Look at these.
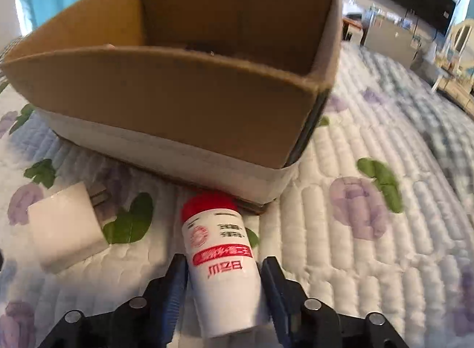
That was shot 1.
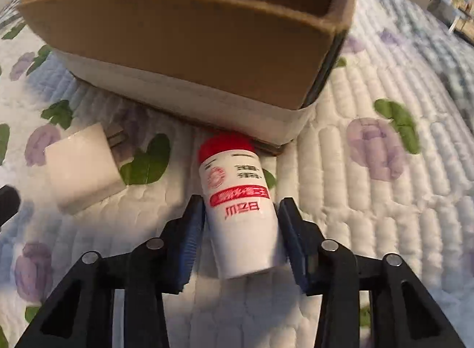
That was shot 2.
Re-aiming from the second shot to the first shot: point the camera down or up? Up
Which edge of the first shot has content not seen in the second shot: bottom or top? Top
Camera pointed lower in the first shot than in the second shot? No
